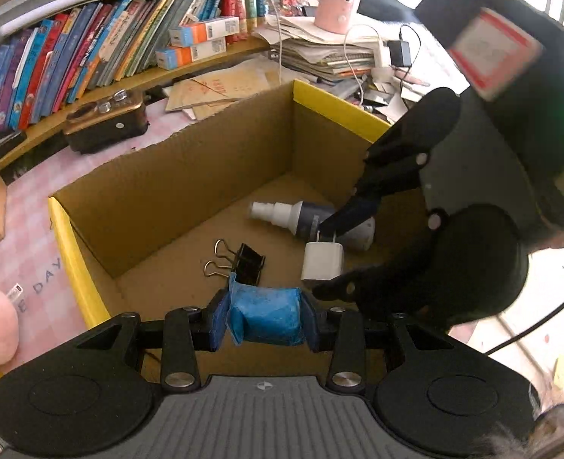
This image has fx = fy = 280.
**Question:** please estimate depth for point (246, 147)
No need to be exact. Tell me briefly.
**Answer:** The z-distance from the camera to point (246, 147) is 25 cm.

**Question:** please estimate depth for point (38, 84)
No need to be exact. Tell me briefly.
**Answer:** The z-distance from the camera to point (38, 84) is 32 cm.

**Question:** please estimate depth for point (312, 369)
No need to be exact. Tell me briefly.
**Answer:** The z-distance from the camera to point (312, 369) is 20 cm.

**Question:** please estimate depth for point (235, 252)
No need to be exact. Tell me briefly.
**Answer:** The z-distance from the camera to point (235, 252) is 26 cm.

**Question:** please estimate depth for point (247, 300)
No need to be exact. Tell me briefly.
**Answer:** The z-distance from the camera to point (247, 300) is 14 cm.

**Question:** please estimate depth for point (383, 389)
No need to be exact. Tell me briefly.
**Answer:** The z-distance from the camera to point (383, 389) is 6 cm.

